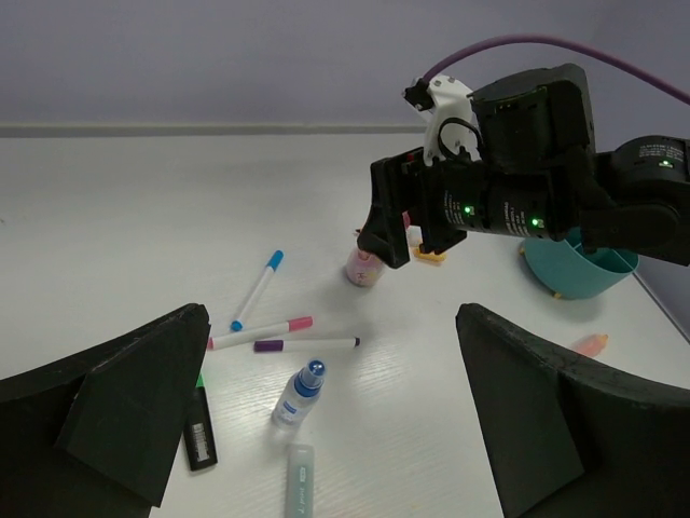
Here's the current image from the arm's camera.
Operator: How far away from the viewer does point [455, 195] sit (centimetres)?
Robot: 35 centimetres
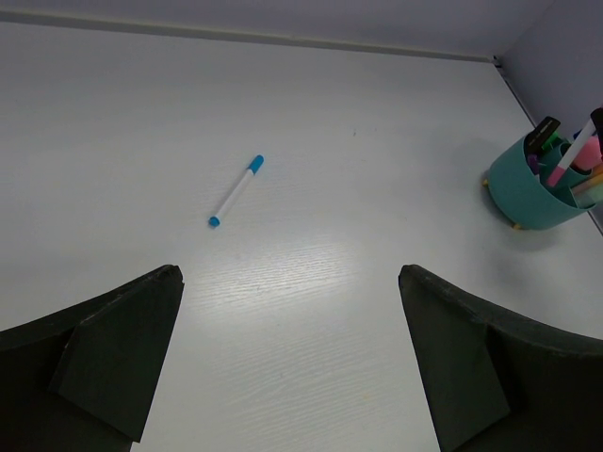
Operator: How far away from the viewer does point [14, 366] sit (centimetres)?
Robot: 7 centimetres
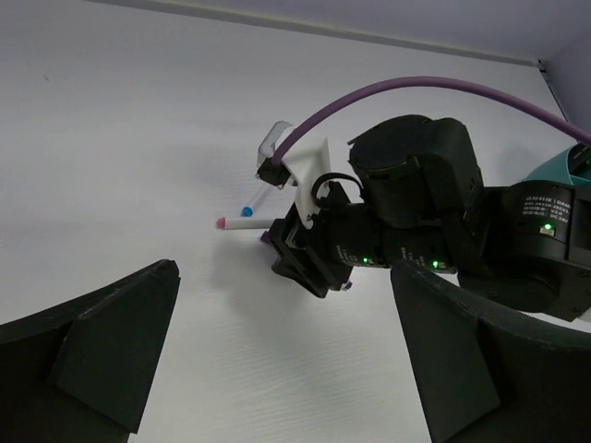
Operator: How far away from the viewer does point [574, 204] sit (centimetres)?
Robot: 22 centimetres
